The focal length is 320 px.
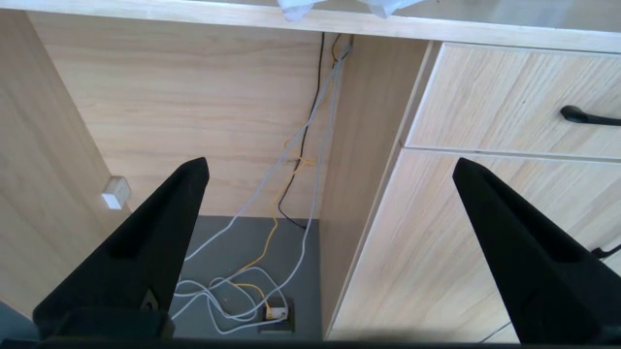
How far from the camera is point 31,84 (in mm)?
760

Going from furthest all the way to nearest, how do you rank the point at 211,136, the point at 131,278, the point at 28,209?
the point at 211,136
the point at 28,209
the point at 131,278

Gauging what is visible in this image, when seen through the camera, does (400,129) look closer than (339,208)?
Yes

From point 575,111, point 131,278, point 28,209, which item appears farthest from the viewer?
point 28,209

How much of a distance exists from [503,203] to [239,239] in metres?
1.181

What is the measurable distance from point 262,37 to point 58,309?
0.816m

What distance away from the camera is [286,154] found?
1049 millimetres

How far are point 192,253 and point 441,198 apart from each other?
976 mm

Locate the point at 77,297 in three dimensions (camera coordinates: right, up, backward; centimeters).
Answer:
(-5.0, -2.3, -6.8)

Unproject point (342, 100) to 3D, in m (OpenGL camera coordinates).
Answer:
(0.069, 0.218, -0.816)

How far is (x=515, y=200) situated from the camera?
102 mm

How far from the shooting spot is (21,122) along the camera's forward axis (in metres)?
0.743

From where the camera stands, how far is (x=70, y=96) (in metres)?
0.883

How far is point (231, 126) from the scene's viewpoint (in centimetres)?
97.2

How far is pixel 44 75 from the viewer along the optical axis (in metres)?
0.793

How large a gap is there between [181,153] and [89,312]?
106.4 centimetres

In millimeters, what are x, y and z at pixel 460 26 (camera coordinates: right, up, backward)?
(128, 142, -285)

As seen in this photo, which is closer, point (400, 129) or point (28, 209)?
point (400, 129)

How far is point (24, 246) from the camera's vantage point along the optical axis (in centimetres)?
77.8

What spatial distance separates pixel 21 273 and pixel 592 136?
3.693 feet

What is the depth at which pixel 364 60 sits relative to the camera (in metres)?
0.599

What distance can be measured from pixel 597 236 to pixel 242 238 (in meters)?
1.004

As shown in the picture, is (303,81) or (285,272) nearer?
(303,81)
